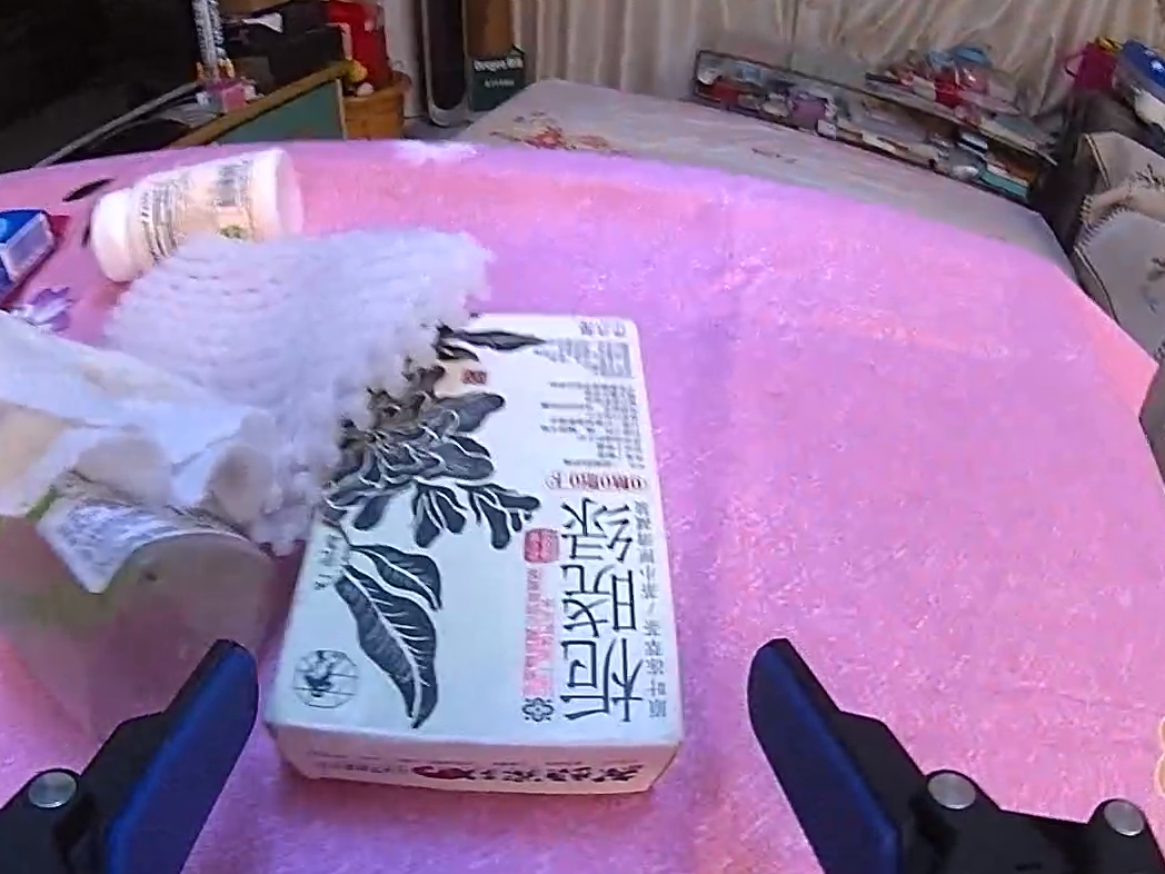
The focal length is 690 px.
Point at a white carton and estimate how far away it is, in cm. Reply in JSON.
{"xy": [479, 632], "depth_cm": 12.0}
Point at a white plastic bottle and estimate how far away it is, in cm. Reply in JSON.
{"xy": [244, 195], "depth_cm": 23.1}
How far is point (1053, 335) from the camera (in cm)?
20.7
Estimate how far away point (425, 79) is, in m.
2.058
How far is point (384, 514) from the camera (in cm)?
13.8
